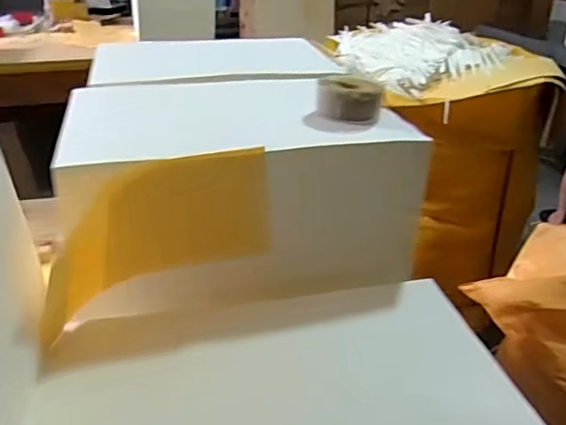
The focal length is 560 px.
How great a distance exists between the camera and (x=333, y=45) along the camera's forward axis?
233.9 centimetres

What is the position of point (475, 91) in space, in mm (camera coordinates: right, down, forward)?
(633, -399, 1838)

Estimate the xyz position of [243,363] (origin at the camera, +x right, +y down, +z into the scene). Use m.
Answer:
(-0.040, 0.152, 0.571)

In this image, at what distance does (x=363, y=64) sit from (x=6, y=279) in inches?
71.73

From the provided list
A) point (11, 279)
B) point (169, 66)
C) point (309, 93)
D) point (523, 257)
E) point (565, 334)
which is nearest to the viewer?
point (11, 279)

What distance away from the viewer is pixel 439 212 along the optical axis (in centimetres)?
189.2

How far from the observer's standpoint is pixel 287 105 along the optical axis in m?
0.651

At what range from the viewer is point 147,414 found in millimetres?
534

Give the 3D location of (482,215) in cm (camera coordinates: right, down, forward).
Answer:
(67.7, 0.8, 190.3)

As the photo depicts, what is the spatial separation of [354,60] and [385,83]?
265mm

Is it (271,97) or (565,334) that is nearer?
(271,97)

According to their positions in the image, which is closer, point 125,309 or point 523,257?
point 125,309

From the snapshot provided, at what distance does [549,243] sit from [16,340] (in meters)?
1.415

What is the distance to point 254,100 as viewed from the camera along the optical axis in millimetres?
669

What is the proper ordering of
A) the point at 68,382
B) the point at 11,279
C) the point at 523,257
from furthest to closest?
the point at 523,257, the point at 68,382, the point at 11,279

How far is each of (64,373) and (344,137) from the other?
365mm

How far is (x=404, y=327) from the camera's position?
53.1cm

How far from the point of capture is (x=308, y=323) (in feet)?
1.908

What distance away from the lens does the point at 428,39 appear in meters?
2.098

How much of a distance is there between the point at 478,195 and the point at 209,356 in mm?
1496

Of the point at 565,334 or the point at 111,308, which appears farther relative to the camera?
the point at 565,334

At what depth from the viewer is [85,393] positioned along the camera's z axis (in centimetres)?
51.5

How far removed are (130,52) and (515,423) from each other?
0.788 metres
